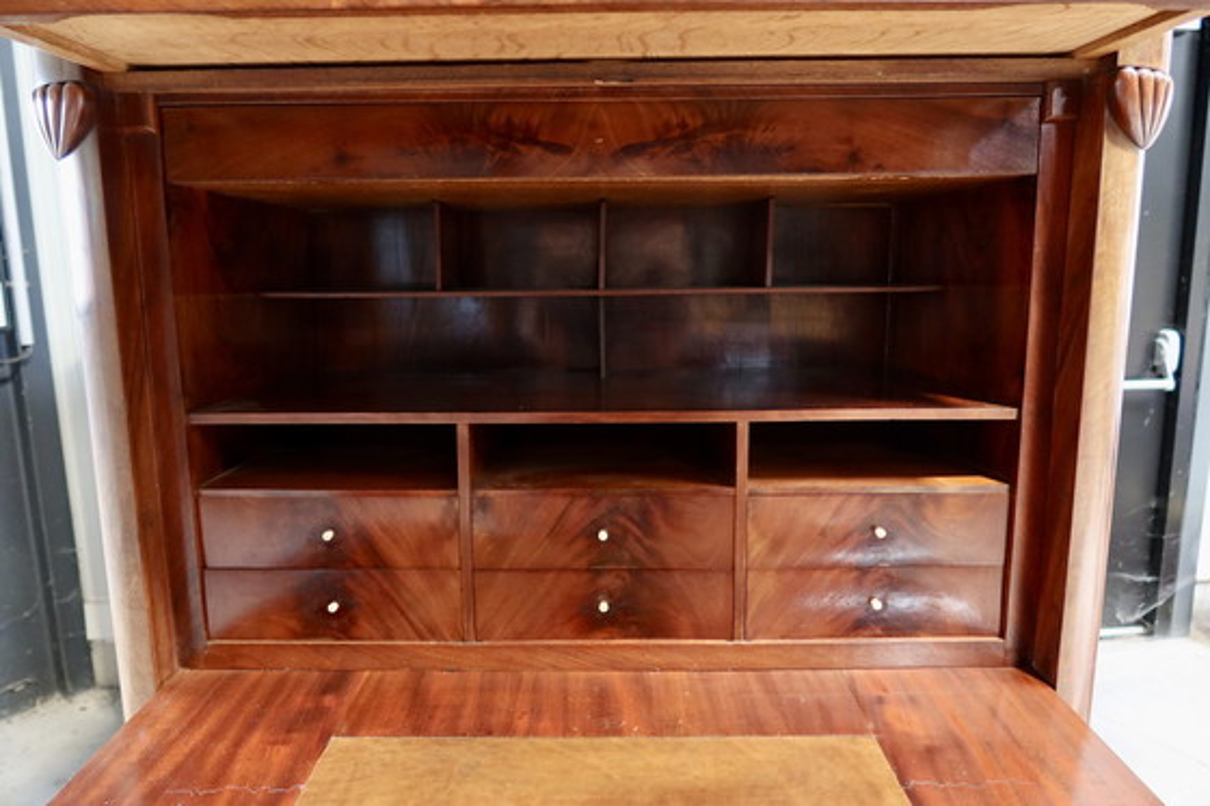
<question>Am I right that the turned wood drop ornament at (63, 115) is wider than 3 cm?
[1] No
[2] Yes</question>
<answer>2</answer>
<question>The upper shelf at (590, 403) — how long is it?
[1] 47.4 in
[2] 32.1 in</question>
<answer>2</answer>
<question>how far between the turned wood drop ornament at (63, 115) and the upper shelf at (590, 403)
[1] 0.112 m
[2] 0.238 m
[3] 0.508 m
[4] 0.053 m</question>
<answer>3</answer>
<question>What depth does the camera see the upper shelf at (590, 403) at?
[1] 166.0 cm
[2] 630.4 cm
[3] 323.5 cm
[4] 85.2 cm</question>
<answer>4</answer>
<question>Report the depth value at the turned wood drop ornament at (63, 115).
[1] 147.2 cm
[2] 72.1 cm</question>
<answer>2</answer>
